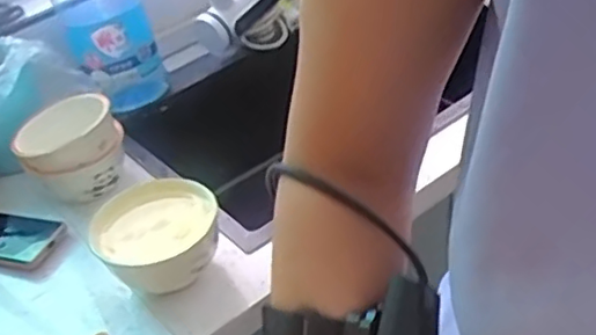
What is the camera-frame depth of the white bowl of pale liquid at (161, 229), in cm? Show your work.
Edge pixels: (88, 234), (218, 234)
Actual span parallel to the image plane ≈ 14.4 cm
Apparent span = 218 - 88 = 130 px
Focal length ≈ 680 px
Distance = focal length * actual span / apparent span = 680 * 14.4 / 130 = 75.3 cm
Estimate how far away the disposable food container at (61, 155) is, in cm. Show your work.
Edge pixels: (28, 173), (119, 122)
Actual span parallel to the image plane ≈ 13.3 cm
Apparent span = sqrt((119 - 28)^2 + (173 - 122)^2) = 104 px
Distance = focal length * actual span / apparent span = 680 * 13.3 / 104 = 87.0 cm
